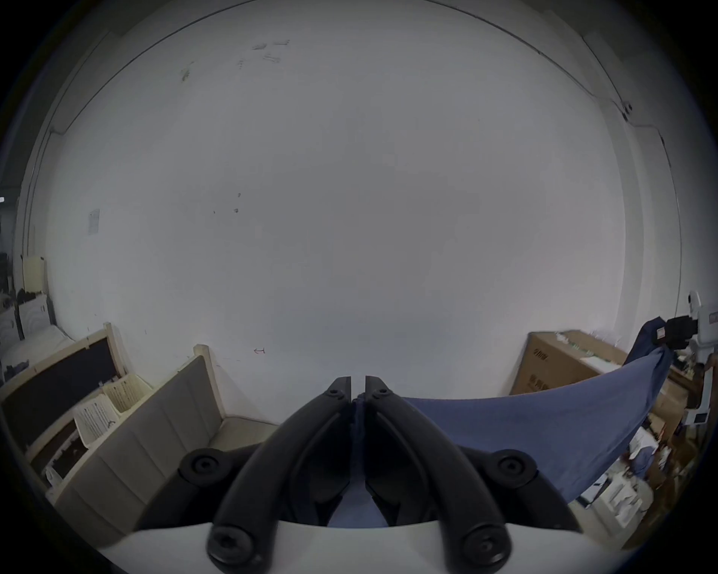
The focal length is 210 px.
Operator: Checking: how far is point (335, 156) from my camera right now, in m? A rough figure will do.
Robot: 0.66 metres.
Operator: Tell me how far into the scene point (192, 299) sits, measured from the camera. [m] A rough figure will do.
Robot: 0.71 metres.
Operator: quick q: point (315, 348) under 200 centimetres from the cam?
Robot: Yes.
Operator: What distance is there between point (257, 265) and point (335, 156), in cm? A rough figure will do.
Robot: 47 centimetres.
